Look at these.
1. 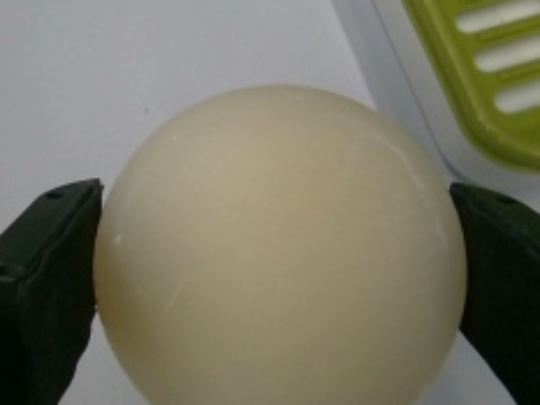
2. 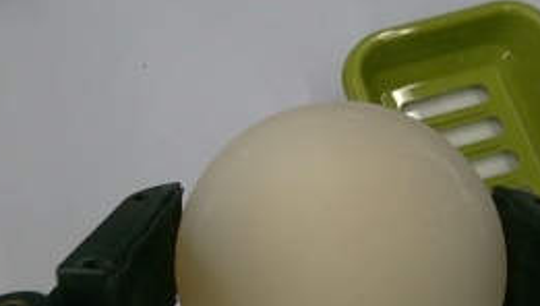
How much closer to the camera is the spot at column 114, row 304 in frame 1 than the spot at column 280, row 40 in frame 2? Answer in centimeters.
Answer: 15.8 cm
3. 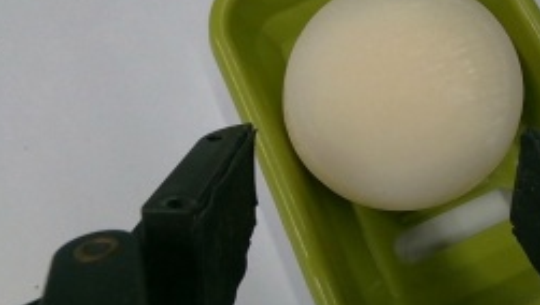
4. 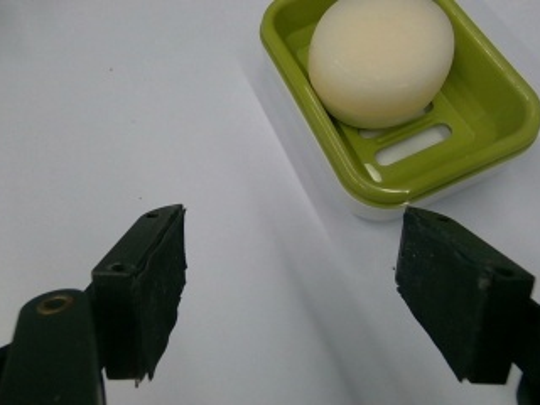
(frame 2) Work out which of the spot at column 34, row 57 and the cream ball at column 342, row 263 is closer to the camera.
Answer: The cream ball at column 342, row 263
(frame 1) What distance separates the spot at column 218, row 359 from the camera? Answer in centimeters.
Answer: 7.9 cm
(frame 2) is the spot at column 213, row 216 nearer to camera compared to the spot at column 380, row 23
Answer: Yes
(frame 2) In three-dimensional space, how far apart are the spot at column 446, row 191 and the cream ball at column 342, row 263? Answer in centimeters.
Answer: 2.3 cm
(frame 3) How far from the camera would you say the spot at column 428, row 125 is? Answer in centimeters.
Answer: 11.5 cm
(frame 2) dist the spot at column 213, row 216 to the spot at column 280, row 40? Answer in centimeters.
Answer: 17.3 cm
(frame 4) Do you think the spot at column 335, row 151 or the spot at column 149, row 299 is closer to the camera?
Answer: The spot at column 149, row 299
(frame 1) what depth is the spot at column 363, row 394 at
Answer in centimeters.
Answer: 8.1 cm
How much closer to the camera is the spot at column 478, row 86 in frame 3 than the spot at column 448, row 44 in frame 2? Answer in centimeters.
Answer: 8.8 cm
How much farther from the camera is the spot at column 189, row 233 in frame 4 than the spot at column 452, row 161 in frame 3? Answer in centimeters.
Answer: 7.7 cm
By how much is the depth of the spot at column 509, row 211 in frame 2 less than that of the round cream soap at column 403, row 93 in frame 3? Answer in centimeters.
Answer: 3.4 cm
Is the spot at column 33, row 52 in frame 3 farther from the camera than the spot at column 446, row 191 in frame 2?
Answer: Yes
